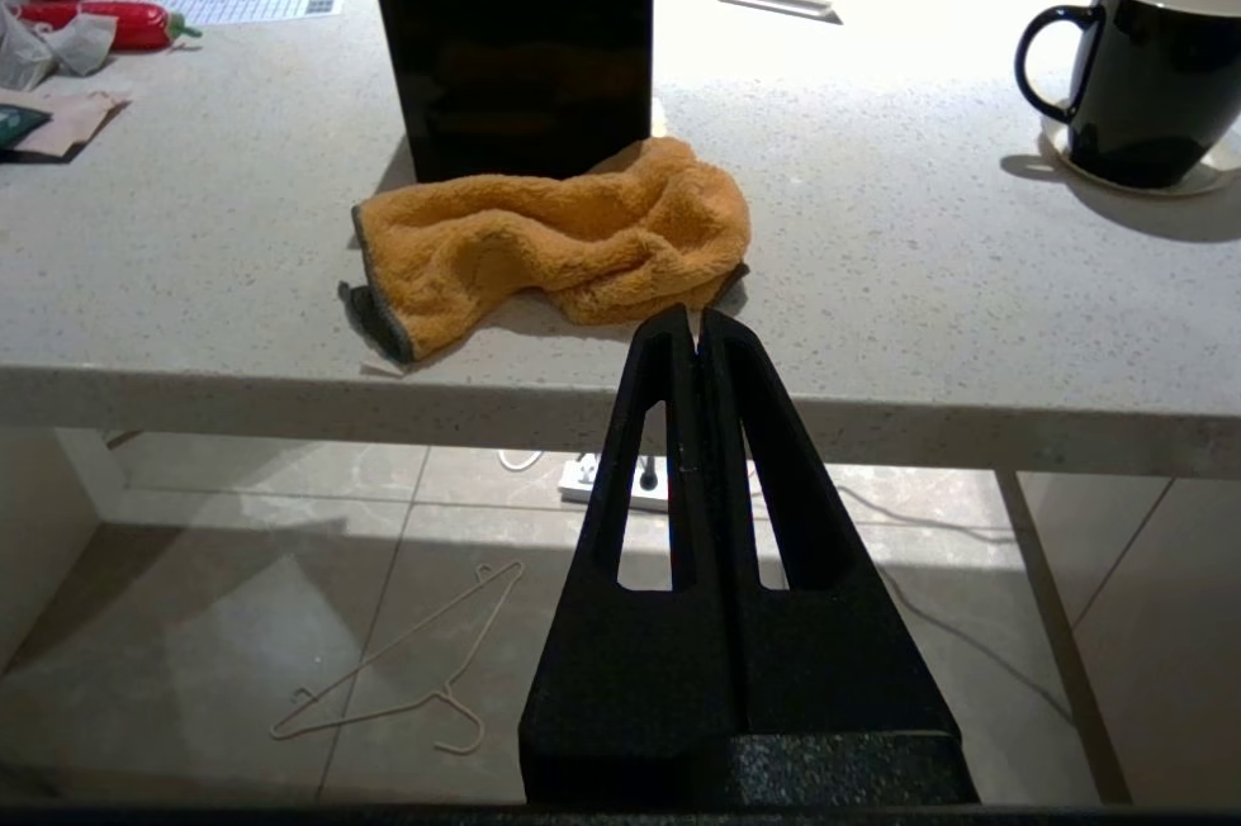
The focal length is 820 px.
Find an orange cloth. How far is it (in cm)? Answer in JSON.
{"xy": [552, 237], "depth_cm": 36.0}
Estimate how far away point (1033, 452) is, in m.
0.344
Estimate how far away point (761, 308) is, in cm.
38.0
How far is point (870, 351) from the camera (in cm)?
35.6
